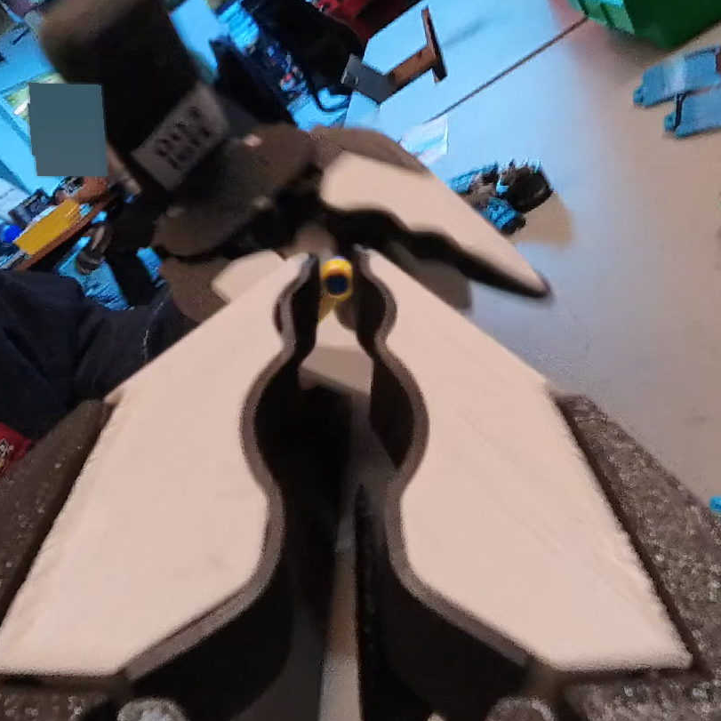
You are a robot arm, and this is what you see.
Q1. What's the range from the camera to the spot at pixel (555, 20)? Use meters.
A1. 0.802 m

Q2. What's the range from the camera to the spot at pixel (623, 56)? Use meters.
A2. 0.581 m

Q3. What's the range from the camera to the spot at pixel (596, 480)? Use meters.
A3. 0.084 m

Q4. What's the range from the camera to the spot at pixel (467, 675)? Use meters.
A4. 0.070 m

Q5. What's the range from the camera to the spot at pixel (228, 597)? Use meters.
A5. 0.070 m

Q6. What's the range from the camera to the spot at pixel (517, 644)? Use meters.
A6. 0.067 m

